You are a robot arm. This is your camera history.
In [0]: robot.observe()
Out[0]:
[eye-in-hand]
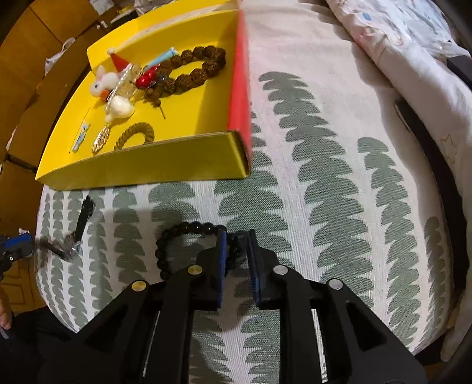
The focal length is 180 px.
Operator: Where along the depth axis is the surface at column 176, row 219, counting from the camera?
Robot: 14.3 cm
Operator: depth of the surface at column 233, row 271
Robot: 12.8 cm
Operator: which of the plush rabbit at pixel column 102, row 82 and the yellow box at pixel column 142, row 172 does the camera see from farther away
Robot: The plush rabbit
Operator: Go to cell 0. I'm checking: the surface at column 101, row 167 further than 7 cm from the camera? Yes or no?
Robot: Yes
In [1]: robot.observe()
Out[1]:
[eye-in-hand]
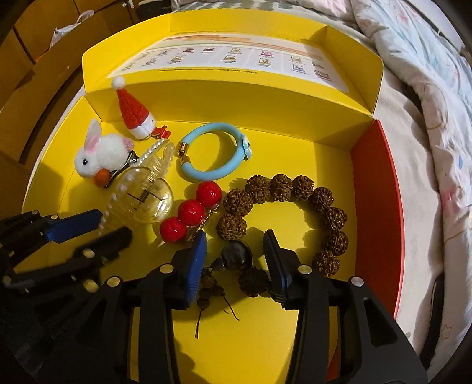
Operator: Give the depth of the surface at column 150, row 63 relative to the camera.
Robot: 16.2 cm
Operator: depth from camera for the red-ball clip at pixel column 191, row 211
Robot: 11.9 cm
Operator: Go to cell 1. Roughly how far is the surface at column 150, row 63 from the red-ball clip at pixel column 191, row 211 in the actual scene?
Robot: 18.4 cm
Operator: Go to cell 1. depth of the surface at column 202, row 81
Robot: 13.3 cm
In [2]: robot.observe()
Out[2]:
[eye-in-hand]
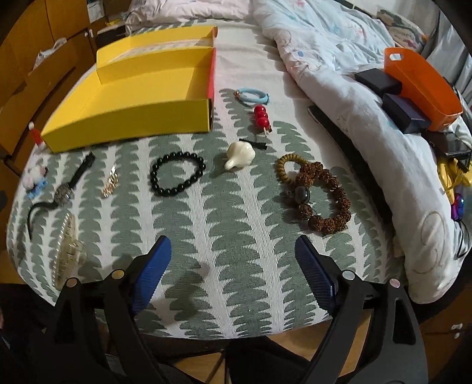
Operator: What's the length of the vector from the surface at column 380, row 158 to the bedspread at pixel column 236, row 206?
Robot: 21.6 cm
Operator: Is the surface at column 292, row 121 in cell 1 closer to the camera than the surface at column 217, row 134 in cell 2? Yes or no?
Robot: Yes
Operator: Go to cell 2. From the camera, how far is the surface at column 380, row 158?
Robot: 19.5 cm
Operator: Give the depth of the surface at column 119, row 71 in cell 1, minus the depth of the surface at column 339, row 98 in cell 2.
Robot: -8.3 cm
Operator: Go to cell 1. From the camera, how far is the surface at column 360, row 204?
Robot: 13.1 cm
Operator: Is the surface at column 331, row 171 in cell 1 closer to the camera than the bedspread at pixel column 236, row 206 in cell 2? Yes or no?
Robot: Yes
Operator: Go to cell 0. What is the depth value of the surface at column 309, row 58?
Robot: 17.6 cm
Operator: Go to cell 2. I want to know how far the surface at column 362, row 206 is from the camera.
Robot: 22.9 cm
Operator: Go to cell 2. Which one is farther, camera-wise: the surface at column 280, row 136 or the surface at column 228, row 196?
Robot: The surface at column 280, row 136
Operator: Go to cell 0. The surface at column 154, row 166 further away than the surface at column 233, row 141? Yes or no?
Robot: Yes
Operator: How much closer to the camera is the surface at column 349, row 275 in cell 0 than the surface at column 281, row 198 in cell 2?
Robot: 11.2 cm
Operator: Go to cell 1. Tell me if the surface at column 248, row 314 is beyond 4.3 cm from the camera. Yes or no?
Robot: Yes
